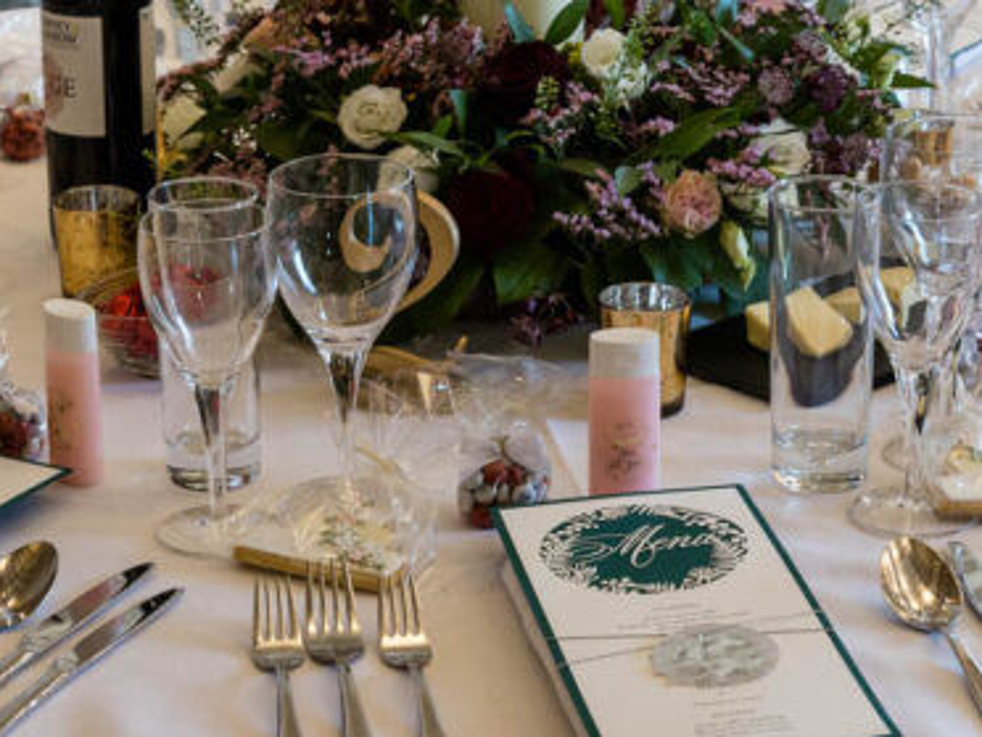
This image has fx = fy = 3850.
<question>Between the floral garland at (x=558, y=114) and the stemmed glass at (x=344, y=281), how far is it?</question>
<answer>0.24 metres.</answer>
<question>the depth at the spot at (x=149, y=133)?</question>
<answer>2.49 metres.</answer>
<question>What is the Euclidean distance between the wine bottle at (x=96, y=30) and the spot at (x=938, y=310)?</question>
<answer>0.59 metres.</answer>
<question>Is the gap between the camera and the stemmed glass at (x=344, y=281) smaller than 3 metres? Yes or no?</question>
<answer>Yes.</answer>
